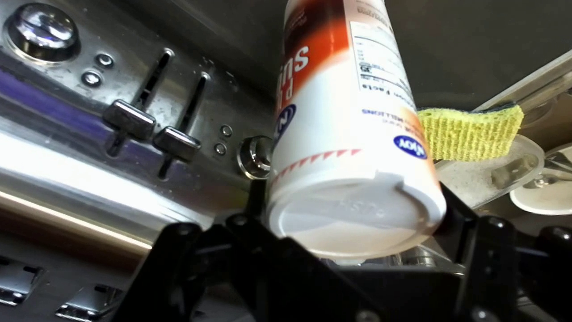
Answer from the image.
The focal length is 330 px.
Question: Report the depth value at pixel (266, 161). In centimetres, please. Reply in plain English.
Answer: In camera coordinates, pixel (266, 161) has a depth of 26.7 cm.

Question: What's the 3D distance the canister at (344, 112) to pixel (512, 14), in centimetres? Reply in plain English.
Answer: The distance from the canister at (344, 112) to pixel (512, 14) is 23.6 cm.

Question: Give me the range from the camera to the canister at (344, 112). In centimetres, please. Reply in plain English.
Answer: The camera is separated from the canister at (344, 112) by 13.5 cm.

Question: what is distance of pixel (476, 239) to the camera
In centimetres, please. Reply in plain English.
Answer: The range from the camera to pixel (476, 239) is 10.6 cm.

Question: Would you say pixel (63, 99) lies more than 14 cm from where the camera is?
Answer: Yes.

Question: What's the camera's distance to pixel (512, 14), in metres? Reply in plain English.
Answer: Pixel (512, 14) lies at roughly 0.272 m from the camera.

